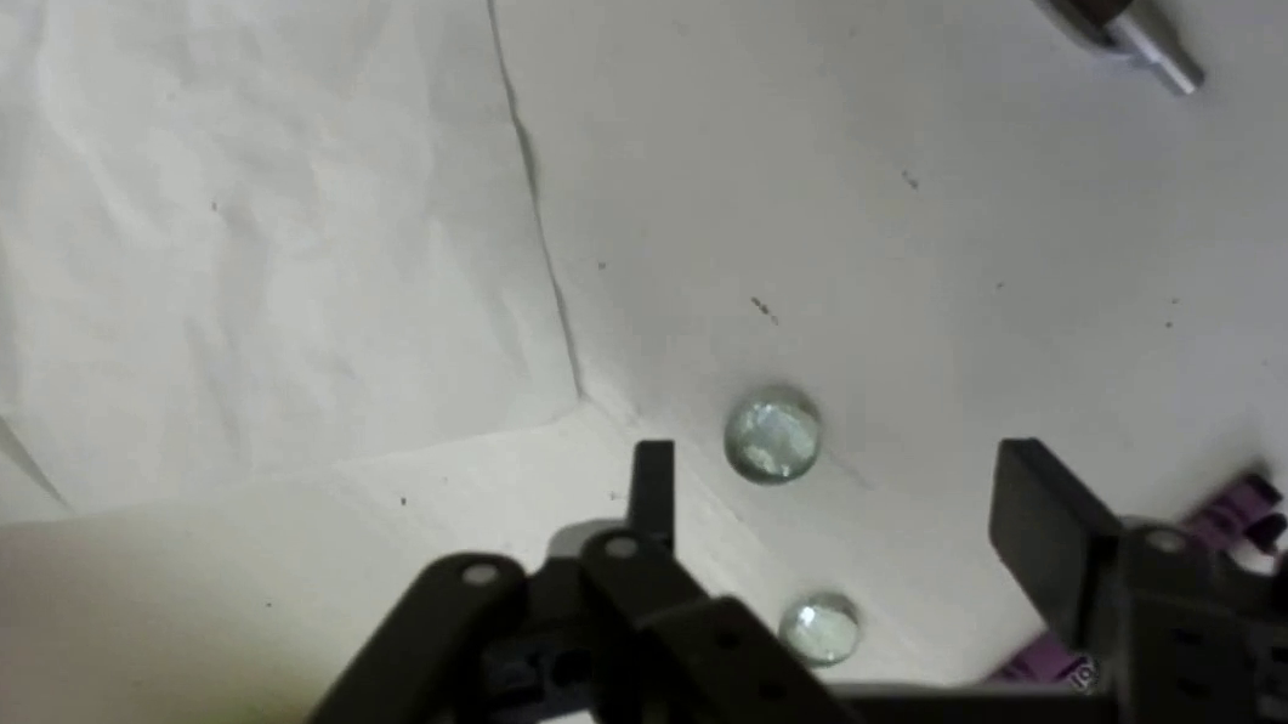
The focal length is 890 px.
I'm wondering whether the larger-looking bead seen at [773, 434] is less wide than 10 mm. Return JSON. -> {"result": false}
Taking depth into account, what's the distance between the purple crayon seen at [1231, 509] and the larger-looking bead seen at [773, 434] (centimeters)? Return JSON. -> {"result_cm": 10.7}
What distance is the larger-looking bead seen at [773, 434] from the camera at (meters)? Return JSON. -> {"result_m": 0.193}
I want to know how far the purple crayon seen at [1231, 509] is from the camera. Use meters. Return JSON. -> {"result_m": 0.203}
